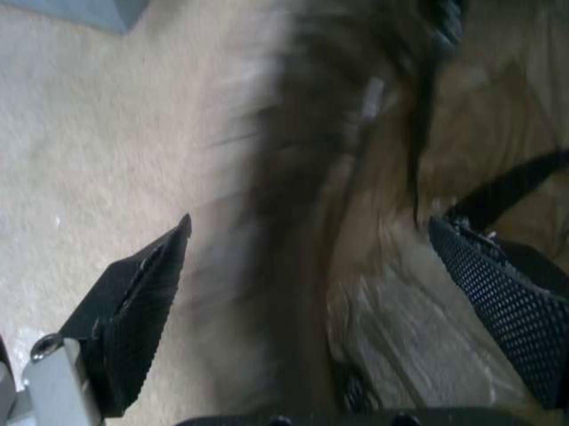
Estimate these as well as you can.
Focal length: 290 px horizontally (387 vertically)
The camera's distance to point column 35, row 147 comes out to 0.425 m.
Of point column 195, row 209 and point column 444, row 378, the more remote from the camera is point column 195, row 209.
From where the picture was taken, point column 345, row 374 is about 0.282 m away.
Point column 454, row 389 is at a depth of 0.268 m.
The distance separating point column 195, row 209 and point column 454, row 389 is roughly 0.321 m.
